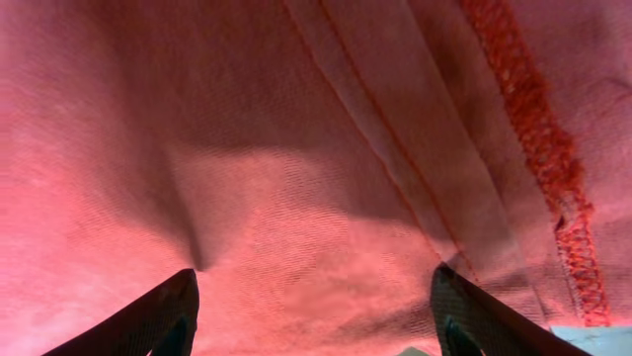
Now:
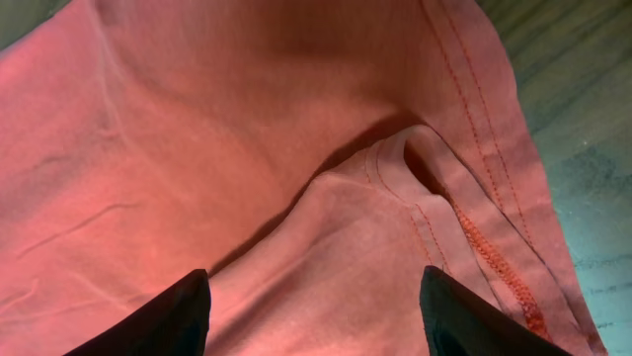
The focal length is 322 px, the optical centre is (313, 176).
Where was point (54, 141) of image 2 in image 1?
out of view
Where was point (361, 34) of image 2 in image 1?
out of view
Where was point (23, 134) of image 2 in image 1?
out of view
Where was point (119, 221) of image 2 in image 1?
out of view
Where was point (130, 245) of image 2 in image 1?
out of view
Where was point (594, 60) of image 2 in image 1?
out of view
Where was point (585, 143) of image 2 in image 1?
out of view
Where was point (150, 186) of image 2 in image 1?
out of view
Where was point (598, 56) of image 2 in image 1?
out of view
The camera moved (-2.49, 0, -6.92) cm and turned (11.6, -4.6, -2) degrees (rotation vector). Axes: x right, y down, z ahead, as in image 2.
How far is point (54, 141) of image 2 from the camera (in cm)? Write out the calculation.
In image 1: out of view, so can't triangulate
Estimated depth ≈ 19.1 cm
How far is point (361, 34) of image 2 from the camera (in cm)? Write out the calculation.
In image 1: out of view, so can't triangulate
Estimated depth ≈ 12.4 cm
